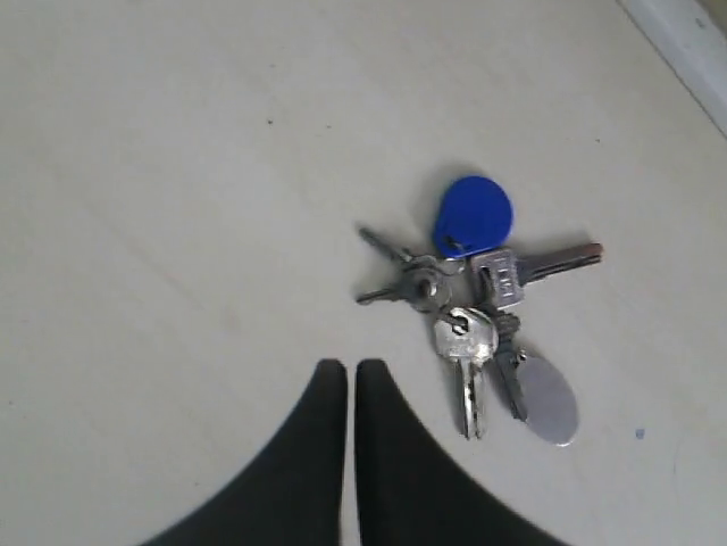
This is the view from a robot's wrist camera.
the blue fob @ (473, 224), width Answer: That'd be about 3.1 centimeters.
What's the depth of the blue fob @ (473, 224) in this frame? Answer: 23.1 centimeters.
